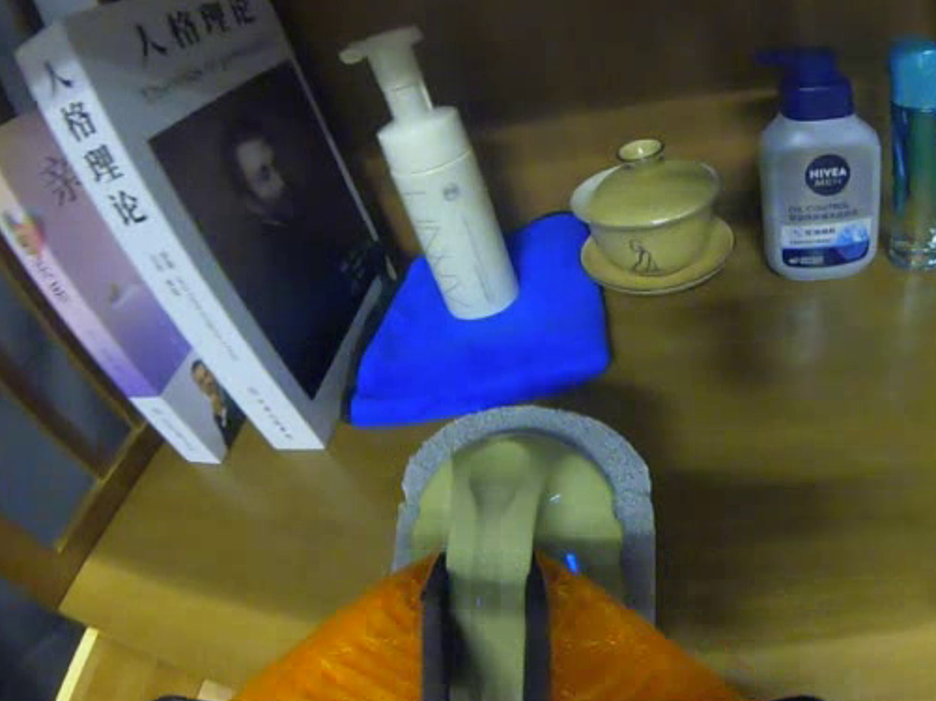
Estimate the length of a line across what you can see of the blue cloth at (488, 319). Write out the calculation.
Physical size ≈ 12.7 cm
Edges: (367, 348), (600, 293)
Size in pixels = sqrt((600 - 367)^2 + (348 - 293)^2) = 239 px
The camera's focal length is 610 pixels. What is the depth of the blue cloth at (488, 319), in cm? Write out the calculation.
Depth = focal length * physical size / size in pixels = 610 * 12.7 / 239 = 32.4 cm
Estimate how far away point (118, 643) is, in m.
0.220
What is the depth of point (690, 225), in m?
0.294
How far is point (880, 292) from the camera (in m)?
0.284
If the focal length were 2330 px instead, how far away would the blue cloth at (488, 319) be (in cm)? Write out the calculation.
Depth = focal length * physical size / size in pixels = 2330 * 12.7 / 239 = 123.8 cm
